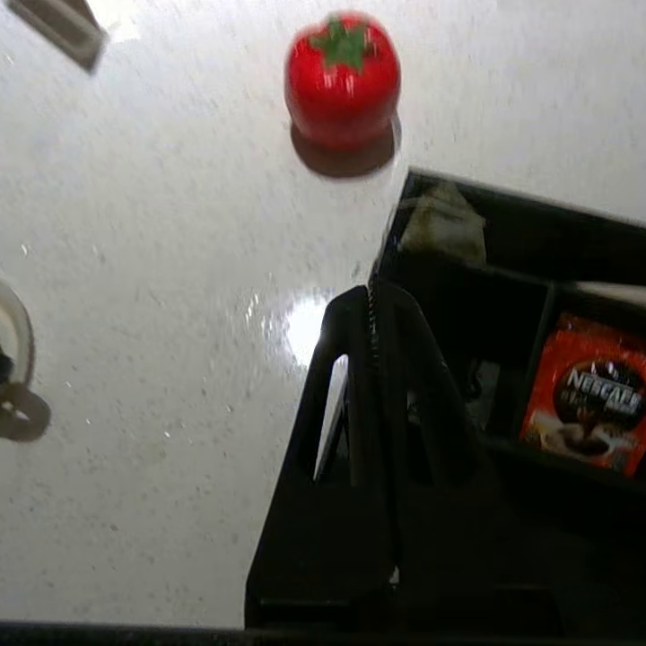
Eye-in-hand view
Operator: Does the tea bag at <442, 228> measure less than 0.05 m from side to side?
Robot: Yep.
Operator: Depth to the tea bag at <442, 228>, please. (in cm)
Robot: 27.5 cm.
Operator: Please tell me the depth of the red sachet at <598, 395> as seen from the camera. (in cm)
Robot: 29.4 cm.
